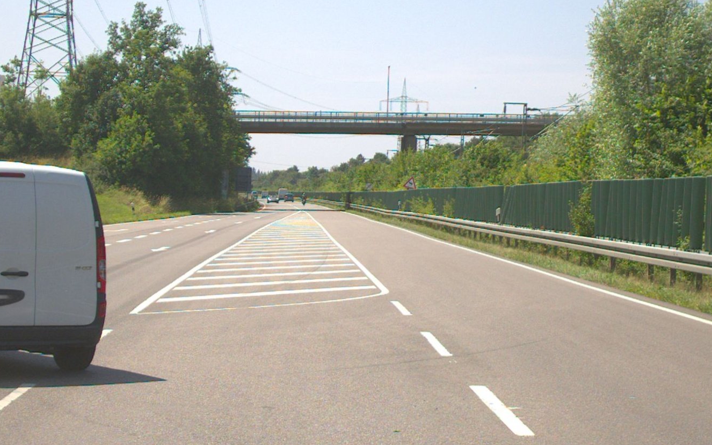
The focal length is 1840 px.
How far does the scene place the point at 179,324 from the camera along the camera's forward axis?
21292 mm

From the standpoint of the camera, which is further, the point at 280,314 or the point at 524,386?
the point at 280,314

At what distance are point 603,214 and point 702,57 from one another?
25.8 ft

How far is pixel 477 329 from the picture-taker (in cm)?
2112

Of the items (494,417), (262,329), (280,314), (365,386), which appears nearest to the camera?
(494,417)

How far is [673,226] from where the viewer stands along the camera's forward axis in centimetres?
3338

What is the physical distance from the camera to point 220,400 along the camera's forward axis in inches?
536

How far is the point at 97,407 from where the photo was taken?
13222mm

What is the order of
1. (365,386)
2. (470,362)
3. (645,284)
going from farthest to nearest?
(645,284) → (470,362) → (365,386)

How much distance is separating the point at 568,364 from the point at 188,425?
571 cm

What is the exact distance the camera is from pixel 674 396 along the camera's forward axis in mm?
14352

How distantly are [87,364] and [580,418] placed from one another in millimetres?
4647

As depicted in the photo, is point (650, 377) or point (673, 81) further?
point (673, 81)

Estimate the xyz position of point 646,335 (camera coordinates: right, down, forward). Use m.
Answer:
(3.23, 1.25, 20.47)

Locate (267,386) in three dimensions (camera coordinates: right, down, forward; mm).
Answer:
(-695, 1287, 14520)

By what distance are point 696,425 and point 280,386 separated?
3607mm

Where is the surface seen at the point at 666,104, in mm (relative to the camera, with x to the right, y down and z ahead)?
(7870, -2963, 46618)

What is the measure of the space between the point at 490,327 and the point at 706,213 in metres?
10.2

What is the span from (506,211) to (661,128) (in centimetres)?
1470

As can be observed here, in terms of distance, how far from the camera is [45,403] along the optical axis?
43.7 ft

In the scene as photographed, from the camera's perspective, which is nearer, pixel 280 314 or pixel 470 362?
pixel 470 362

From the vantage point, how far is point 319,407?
43.0ft

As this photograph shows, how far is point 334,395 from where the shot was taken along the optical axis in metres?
14.0
